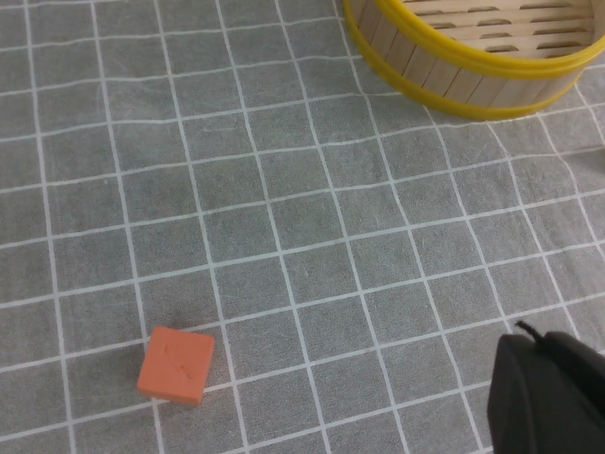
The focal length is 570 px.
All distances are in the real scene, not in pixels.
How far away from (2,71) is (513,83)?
1.223 ft

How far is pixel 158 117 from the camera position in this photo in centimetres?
42.4

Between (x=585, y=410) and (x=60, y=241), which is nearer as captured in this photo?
(x=585, y=410)

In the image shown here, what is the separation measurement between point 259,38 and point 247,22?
19 mm

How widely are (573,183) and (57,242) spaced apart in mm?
393

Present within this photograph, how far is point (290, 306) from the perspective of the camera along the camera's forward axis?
37.9 centimetres

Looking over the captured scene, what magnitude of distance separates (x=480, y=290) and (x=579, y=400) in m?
0.329

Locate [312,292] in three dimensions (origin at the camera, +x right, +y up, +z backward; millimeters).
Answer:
(7, -44, -385)

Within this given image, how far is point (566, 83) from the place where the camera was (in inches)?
17.49

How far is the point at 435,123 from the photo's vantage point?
46.0cm

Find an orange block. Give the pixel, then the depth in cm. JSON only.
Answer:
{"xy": [175, 366], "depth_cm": 31.8}

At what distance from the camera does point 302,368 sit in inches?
14.29

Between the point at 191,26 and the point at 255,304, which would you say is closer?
the point at 255,304

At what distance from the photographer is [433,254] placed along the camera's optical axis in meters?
0.412

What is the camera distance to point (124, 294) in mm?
366

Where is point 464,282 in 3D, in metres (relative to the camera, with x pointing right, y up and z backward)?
(0.117, -0.040, -0.408)

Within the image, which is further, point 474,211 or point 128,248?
point 474,211

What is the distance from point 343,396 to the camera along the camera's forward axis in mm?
360
